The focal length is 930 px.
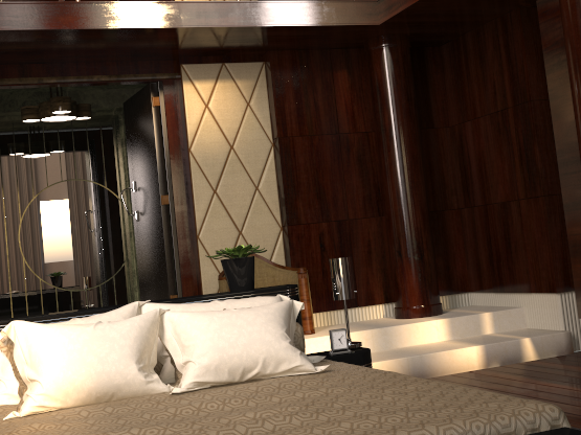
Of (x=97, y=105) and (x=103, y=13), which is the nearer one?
(x=103, y=13)

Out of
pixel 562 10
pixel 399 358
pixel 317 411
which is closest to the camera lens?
pixel 317 411

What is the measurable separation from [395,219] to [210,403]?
370cm

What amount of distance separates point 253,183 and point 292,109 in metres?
0.58

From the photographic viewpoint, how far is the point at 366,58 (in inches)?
253

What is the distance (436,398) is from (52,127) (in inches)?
235

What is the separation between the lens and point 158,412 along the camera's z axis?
2708 mm

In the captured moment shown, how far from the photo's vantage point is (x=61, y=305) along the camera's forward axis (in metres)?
7.76

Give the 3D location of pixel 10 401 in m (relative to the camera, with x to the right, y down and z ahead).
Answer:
(-0.97, 0.64, 3.29)

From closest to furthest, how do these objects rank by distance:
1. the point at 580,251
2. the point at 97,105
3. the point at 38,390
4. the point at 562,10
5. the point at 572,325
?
the point at 38,390, the point at 562,10, the point at 580,251, the point at 572,325, the point at 97,105

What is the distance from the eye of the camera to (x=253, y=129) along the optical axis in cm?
640

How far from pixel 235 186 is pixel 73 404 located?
3.41 m

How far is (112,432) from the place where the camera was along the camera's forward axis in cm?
246

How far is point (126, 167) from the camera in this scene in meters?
7.81

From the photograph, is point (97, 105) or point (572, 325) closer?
point (572, 325)

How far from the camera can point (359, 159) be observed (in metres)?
6.55

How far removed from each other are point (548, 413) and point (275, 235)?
4229 millimetres

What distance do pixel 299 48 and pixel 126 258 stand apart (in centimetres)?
263

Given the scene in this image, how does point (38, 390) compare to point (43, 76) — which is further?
point (43, 76)

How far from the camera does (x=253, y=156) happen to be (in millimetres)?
6379

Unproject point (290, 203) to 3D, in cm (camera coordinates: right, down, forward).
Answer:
(0, -10, 635)

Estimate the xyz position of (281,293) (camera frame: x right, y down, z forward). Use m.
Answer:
(-0.04, 0.33, 4.03)

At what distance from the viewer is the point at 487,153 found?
6.36 meters
